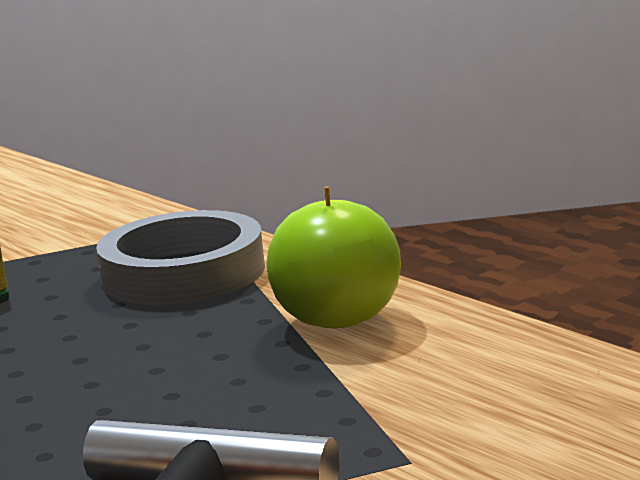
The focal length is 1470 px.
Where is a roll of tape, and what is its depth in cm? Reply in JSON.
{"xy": [185, 272], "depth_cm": 84.8}
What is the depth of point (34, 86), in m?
3.279
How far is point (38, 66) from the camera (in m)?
3.265
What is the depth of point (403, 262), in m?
3.220
